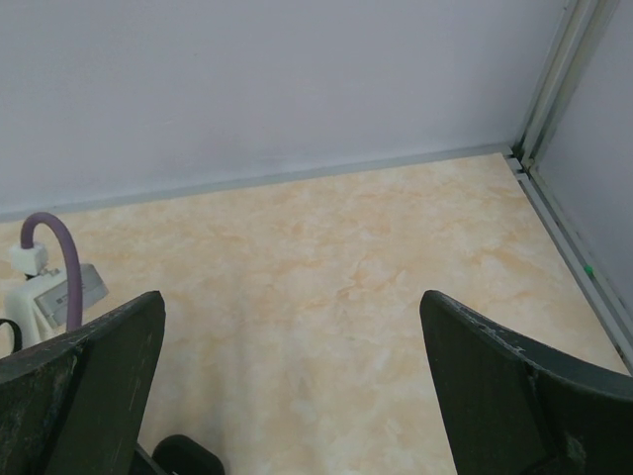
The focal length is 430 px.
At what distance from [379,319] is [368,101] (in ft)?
0.865

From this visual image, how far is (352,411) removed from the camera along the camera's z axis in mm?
383

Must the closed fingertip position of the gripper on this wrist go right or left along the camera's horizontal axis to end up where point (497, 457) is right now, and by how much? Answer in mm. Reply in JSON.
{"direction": "right", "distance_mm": 48}

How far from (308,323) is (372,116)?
0.274m

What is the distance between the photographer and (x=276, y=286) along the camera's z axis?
46.7cm

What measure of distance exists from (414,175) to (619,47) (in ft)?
0.796

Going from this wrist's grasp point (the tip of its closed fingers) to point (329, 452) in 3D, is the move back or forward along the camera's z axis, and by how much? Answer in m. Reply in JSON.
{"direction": "forward", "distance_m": 0.214}

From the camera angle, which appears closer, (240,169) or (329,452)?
(329,452)

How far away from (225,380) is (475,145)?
451 mm

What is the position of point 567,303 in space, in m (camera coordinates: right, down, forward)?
(0.253, 0.067, 0.436)

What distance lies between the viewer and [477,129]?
0.582m

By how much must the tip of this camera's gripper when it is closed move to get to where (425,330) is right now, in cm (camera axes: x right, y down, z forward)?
(4.5, 0.9, -0.5)

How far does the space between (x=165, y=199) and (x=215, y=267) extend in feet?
0.469

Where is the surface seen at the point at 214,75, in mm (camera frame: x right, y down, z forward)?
(-113, -178, 468)

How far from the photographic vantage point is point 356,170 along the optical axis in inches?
22.58

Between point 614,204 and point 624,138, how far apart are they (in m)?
0.072

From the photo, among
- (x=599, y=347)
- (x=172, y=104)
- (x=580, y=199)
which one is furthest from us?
(x=580, y=199)

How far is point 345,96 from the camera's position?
0.513 metres

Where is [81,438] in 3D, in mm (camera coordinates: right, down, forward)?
(-50, 43, 89)

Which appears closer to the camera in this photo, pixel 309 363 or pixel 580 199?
pixel 309 363

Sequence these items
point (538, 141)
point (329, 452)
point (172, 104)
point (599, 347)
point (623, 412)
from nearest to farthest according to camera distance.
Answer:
1. point (623, 412)
2. point (329, 452)
3. point (599, 347)
4. point (172, 104)
5. point (538, 141)

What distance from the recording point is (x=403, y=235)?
19.70 inches

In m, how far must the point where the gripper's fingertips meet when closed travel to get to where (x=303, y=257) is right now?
0.340

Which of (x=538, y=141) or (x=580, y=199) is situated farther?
(x=538, y=141)

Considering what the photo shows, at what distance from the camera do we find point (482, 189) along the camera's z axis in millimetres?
536

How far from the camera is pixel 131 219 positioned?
54.1cm

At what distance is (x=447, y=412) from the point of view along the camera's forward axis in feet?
0.403
